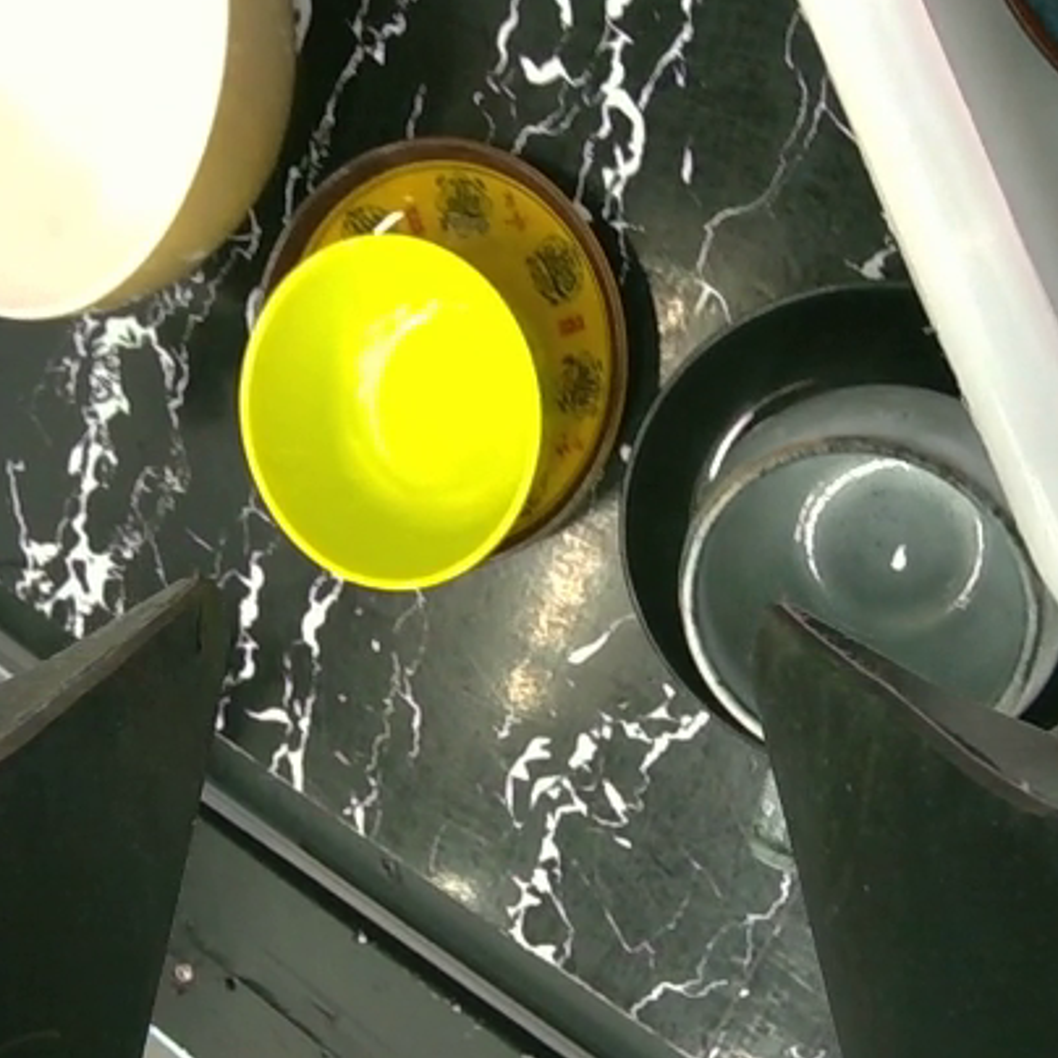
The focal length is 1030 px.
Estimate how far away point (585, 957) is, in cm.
38.6
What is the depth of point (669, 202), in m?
0.332
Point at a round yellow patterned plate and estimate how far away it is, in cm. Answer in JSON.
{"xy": [464, 195], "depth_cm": 35.6}
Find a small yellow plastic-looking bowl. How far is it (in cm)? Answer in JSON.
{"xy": [388, 375], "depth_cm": 37.1}
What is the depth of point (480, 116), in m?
0.358
